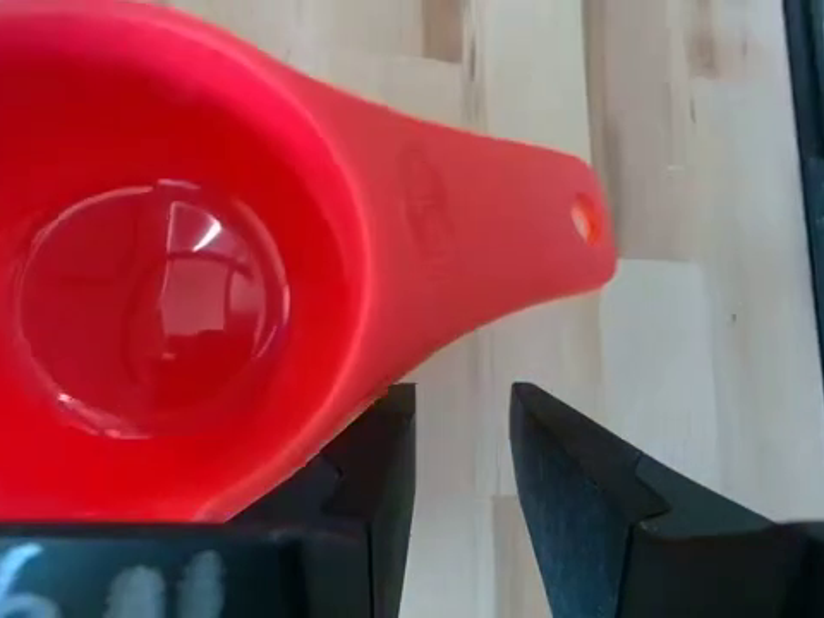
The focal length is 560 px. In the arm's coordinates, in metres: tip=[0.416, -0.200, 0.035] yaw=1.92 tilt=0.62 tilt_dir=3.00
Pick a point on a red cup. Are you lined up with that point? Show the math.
Red cup: at (187, 242)
Where the gripper would land if lowered vertically: (407, 412)
Gap right in the image ~ -0.056 m
Gap up in the image ~ 0.035 m
Image right, in the arm's axes = (cos(yaw), sin(yaw)) = (cos(1.92), sin(1.92)) = (-0.342, 0.940)
Image up, in the arm's axes = (-sin(yaw), cos(yaw)) = (-0.940, -0.342)
Move = gap right * image right + gap up * image up = -0.056 * (-0.342, 0.940) + 0.035 * (-0.940, -0.342) = (-0.014, -0.065) m
Goal = tip + move = (0.416, -0.200) + (-0.014, -0.065) = (0.402, -0.265) m
Length of the move = sqrt((-0.014)**2 + (-0.065)**2) = 0.066 m
Lined up (within 0.02 m)? 0.066 >= 0.02, so no
